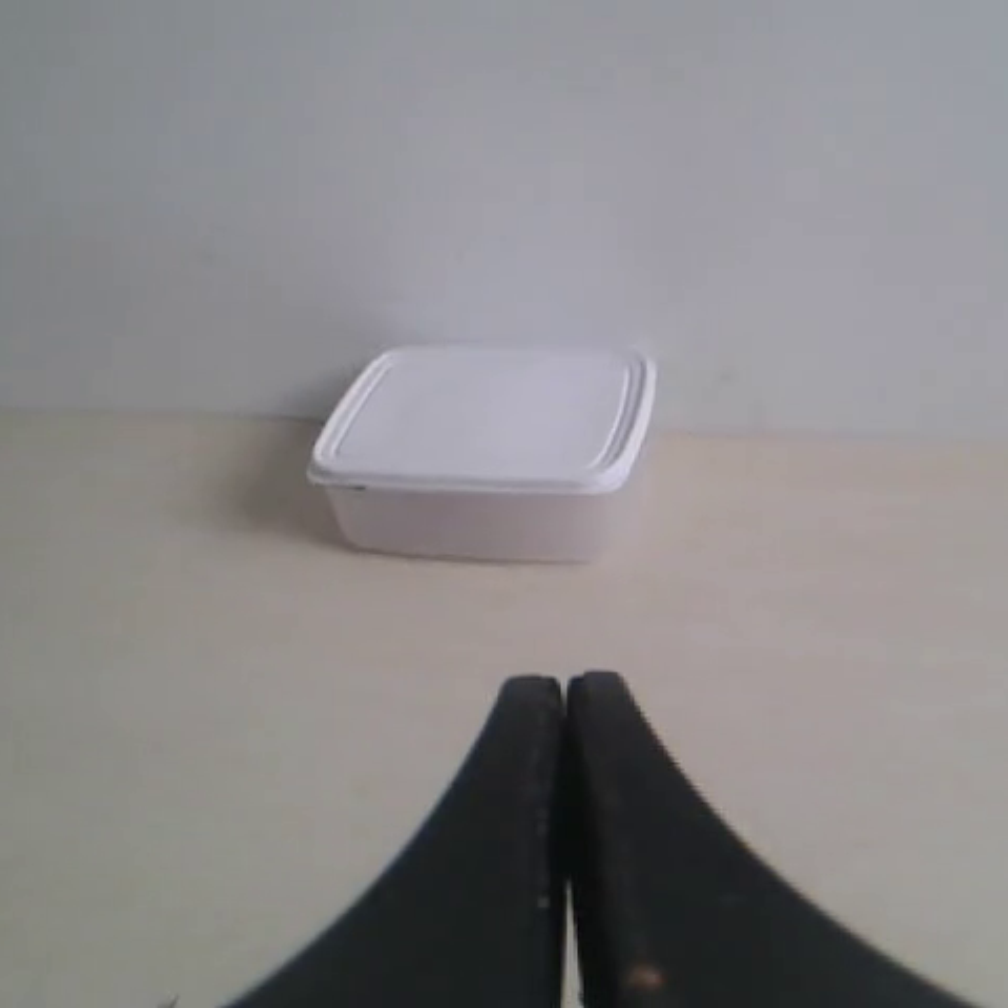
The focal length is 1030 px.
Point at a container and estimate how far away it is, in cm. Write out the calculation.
Location: (490, 446)
Opposite edges: (313, 444), (638, 461)
Apparent span = √((638 - 313)² + (461 - 444)²) = 325 px
Physical span ≈ 19.0 cm
Depth = focal length · physical span / apparent span = 1030 · 19.0 / 325 = 60.2 cm
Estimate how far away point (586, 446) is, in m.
0.559
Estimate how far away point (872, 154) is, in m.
0.533
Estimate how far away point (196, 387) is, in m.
0.745
